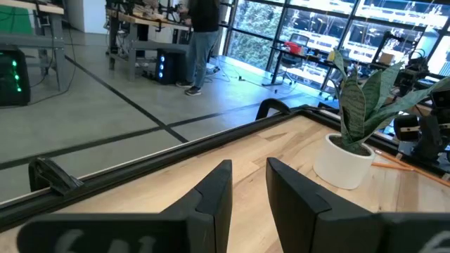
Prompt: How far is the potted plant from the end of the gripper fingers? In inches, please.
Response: It measures 14.8 inches.

